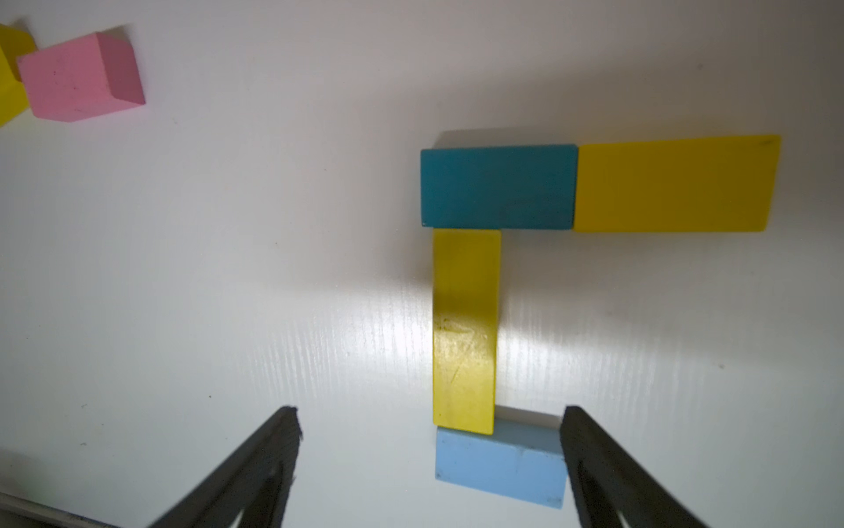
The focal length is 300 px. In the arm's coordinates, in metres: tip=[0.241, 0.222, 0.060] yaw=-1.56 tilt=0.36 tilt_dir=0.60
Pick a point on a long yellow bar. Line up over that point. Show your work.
Long yellow bar: pixel (464, 330)
Where the gripper would land: (445, 362)
Offset right in the image ≈ 0.008 m
Offset up in the image ≈ 0.016 m
Image right, in the arm's axes = (cos(yaw), sin(yaw)) = (cos(-1.56), sin(-1.56)) = (0.011, -1.000)
Image up, in the arm's axes = (-sin(yaw), cos(yaw)) = (1.000, 0.011)
Move = offset right × image right + offset up × image up = 0.008 × (0.011, -1.000) + 0.016 × (1.000, 0.011) = (0.016, -0.008) m
New position = tip + move = (0.241, 0.222) + (0.016, -0.008) = (0.257, 0.214) m
Length of the move = √(0.016² + (-0.008)²) = 0.018 m
Lined up to begin with (within 0.02 m)? 0.018 < 0.02, so yes
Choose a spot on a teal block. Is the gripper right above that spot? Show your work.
Teal block: pixel (498, 188)
Where the gripper would land: (445, 362)
Offset right in the image ≈ 0.021 m
Offset up in the image ≈ 0.073 m
Image right, in the arm's axes = (cos(yaw), sin(yaw)) = (cos(-1.56), sin(-1.56)) = (0.011, -1.000)
Image up, in the arm's axes = (-sin(yaw), cos(yaw)) = (1.000, 0.011)
Move = offset right × image right + offset up × image up = 0.021 × (0.011, -1.000) + 0.073 × (1.000, 0.011) = (0.073, -0.020) m
New position = tip + move = (0.241, 0.222) + (0.073, -0.020) = (0.314, 0.202) m
Length of the move = √(0.073² + (-0.020)²) = 0.076 m
Lined up (within 0.02 m)? 0.076 ≥ 0.02, so no
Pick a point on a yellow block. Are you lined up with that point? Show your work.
Yellow block: pixel (676, 184)
Where the gripper would land: (445, 362)
Offset right in the image ≈ 0.082 m
Offset up in the image ≈ 0.074 m
Image right, in the arm's axes = (cos(yaw), sin(yaw)) = (cos(-1.56), sin(-1.56)) = (0.011, -1.000)
Image up, in the arm's axes = (-sin(yaw), cos(yaw)) = (1.000, 0.011)
Move = offset right × image right + offset up × image up = 0.082 × (0.011, -1.000) + 0.074 × (1.000, 0.011) = (0.075, -0.081) m
New position = tip + move = (0.241, 0.222) + (0.075, -0.081) = (0.316, 0.141) m
Length of the move = √(0.075² + (-0.081)²) = 0.110 m
Lined up (within 0.02 m)? 0.110 ≥ 0.02, so no
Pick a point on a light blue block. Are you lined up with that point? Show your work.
Light blue block: pixel (500, 462)
Where the gripper would land: (445, 362)
Offset right in the image ≈ 0.027 m
Offset up in the image ≈ -0.044 m
Image right, in the arm's axes = (cos(yaw), sin(yaw)) = (cos(-1.56), sin(-1.56)) = (0.011, -1.000)
Image up, in the arm's axes = (-sin(yaw), cos(yaw)) = (1.000, 0.011)
Move = offset right × image right + offset up × image up = 0.027 × (0.011, -1.000) + (-0.044) × (1.000, 0.011) = (-0.044, -0.027) m
New position = tip + move = (0.241, 0.222) + (-0.044, -0.027) = (0.197, 0.195) m
Length of the move = √((-0.044)² + (-0.027)²) = 0.052 m
Lined up (within 0.02 m)? 0.052 ≥ 0.02, so no
